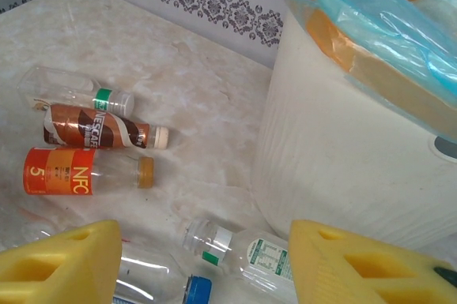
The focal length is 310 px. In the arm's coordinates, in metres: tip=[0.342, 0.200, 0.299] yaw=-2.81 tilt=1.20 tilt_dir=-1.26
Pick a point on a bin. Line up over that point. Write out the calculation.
Bin: pixel (346, 162)
Where the gripper would land: below the picture
Offset right in the picture ~ 0.110 m
Offset up in the picture ~ 0.092 m
Picture right, in the arm's axes = (cos(yaw), sin(yaw)) = (cos(-2.81), sin(-2.81)) = (-0.946, -0.326)
Picture up, in the arm's axes = (-sin(yaw), cos(yaw)) = (0.326, -0.946)
Move = offset right * picture right + offset up * picture up = 0.110 * (-0.946, -0.326) + 0.092 * (0.326, -0.946) = (-0.074, -0.123) m
New position = tip + move = (0.342, 0.200) + (-0.074, -0.123) = (0.268, 0.077) m
Distance to move = sqrt((-0.074)**2 + (-0.123)**2) = 0.144 m
Lined up to begin with (within 0.02 m)? 0.144 >= 0.02, so no
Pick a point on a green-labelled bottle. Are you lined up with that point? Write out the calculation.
Green-labelled bottle: pixel (259, 253)
Where the gripper would land: below the picture
Offset right in the picture ~ 0.071 m
Offset up in the picture ~ 0.076 m
Picture right, in the arm's axes = (cos(yaw), sin(yaw)) = (cos(-2.81), sin(-2.81)) = (-0.946, -0.326)
Picture up, in the arm's axes = (-sin(yaw), cos(yaw)) = (0.326, -0.946)
Move = offset right * picture right + offset up * picture up = 0.071 * (-0.946, -0.326) + 0.076 * (0.326, -0.946) = (-0.042, -0.095) m
New position = tip + move = (0.342, 0.200) + (-0.042, -0.095) = (0.300, 0.105) m
Distance to move = sqrt((-0.042)**2 + (-0.095)**2) = 0.104 m
Lined up (within 0.02 m)? 0.104 >= 0.02, so no
